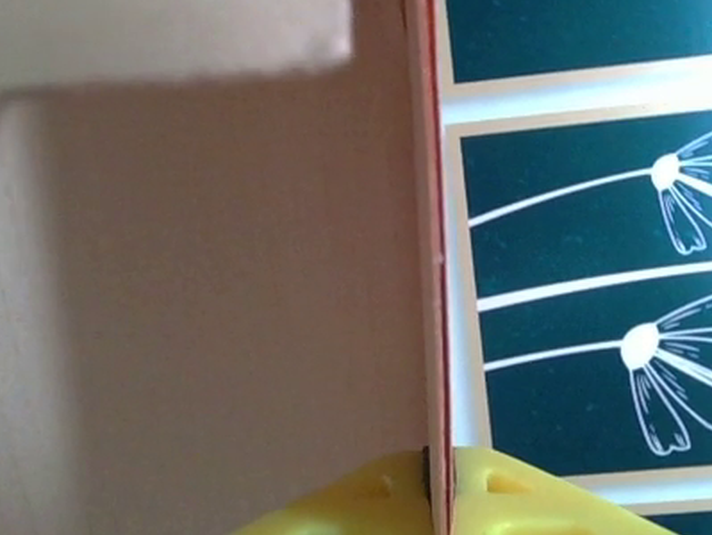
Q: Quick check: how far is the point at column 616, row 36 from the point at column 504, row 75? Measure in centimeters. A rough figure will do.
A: 9 centimeters
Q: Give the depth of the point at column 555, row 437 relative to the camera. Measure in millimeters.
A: 612 millimeters
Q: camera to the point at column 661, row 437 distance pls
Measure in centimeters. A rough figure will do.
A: 60 centimeters
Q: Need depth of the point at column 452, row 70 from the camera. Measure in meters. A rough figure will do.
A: 0.56 meters
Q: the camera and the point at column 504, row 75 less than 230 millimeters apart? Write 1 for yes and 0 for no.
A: 0
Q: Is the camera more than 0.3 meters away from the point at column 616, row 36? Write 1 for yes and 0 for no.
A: 1
